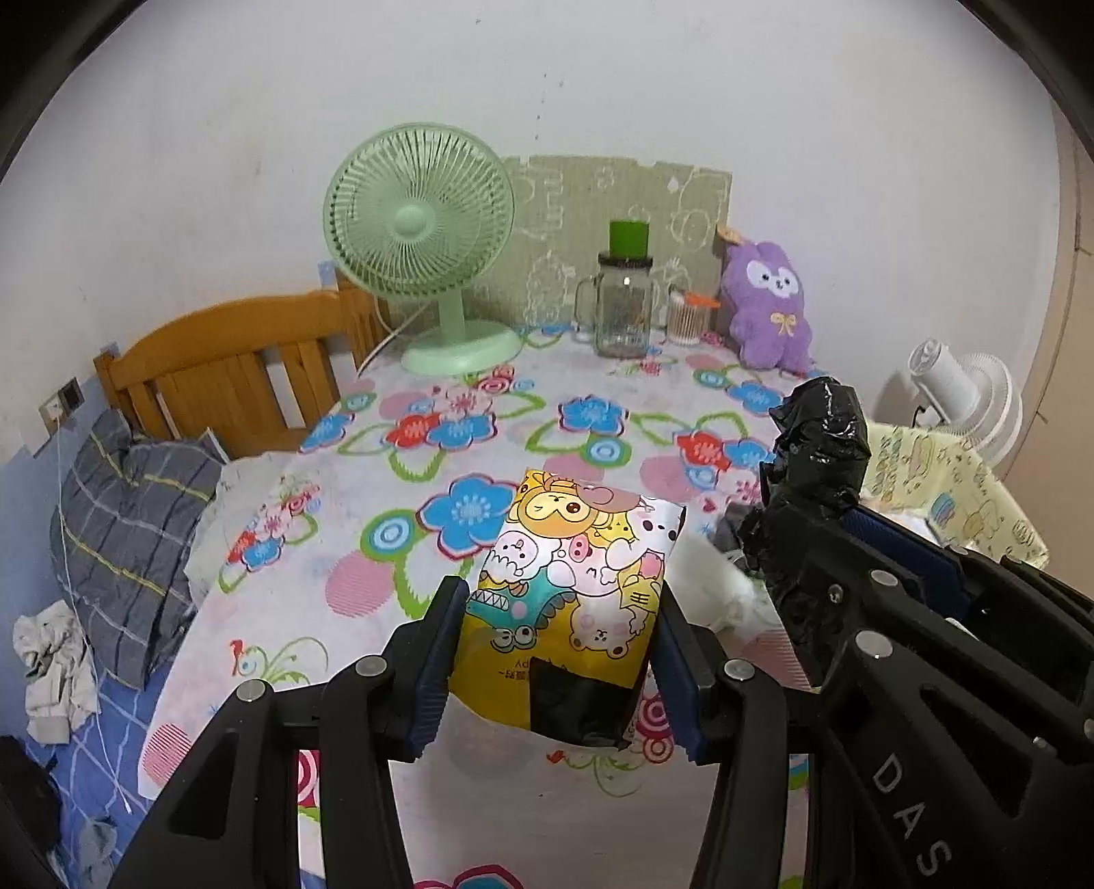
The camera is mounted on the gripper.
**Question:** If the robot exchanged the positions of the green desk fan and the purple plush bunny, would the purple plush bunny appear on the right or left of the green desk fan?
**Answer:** Left

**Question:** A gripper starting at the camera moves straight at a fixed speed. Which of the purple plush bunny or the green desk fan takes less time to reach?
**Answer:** The green desk fan

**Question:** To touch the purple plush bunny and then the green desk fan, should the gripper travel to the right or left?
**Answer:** Left

